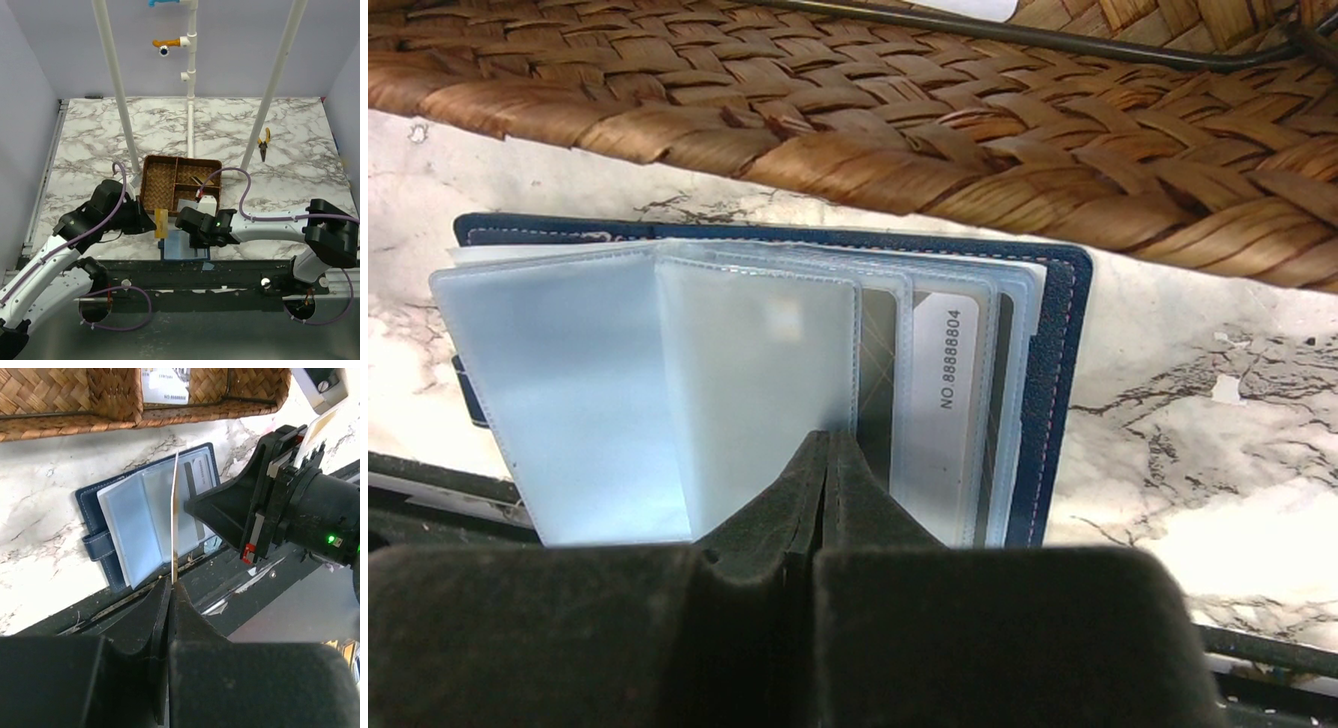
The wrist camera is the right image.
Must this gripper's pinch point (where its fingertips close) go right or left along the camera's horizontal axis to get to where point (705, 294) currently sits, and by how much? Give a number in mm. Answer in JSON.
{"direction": "left", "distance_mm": 31}

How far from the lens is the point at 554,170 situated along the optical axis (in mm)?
147

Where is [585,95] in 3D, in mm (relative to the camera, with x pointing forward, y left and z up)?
(65, 30, 30)

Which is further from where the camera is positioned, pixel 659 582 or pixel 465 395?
pixel 465 395

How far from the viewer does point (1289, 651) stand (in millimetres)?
159

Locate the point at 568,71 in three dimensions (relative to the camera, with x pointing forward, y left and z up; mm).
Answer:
(68, 34, 34)

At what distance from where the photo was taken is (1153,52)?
103 millimetres

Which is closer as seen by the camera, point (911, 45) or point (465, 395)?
point (911, 45)

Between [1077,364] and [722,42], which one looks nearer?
[722,42]

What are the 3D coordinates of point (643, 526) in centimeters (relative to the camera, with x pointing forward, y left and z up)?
(17.9, 6.5, -4.8)

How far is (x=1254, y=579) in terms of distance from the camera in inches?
5.97

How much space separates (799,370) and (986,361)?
0.149 feet

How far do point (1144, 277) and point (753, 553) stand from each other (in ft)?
0.325

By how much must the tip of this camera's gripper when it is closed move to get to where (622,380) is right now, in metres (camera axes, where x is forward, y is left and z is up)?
(0.006, 0.055, 0.016)

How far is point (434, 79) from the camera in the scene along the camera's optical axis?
63 millimetres

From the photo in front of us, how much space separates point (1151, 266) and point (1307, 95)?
4.6cm

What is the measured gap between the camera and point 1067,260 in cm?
12.4

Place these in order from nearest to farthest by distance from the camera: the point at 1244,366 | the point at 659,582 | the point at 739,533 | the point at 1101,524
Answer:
1. the point at 659,582
2. the point at 739,533
3. the point at 1244,366
4. the point at 1101,524

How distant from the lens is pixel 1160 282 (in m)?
0.125

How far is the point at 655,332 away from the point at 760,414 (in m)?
0.034

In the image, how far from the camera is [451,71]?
2.58 inches

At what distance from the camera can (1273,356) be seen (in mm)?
126

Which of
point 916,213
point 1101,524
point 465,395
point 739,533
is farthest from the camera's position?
point 465,395

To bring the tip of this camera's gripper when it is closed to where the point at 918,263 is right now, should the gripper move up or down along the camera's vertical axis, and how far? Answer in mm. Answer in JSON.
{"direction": "up", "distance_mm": 42}

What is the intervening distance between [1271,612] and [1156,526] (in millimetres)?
40

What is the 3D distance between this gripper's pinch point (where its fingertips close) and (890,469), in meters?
0.016

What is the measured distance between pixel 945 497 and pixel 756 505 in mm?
68
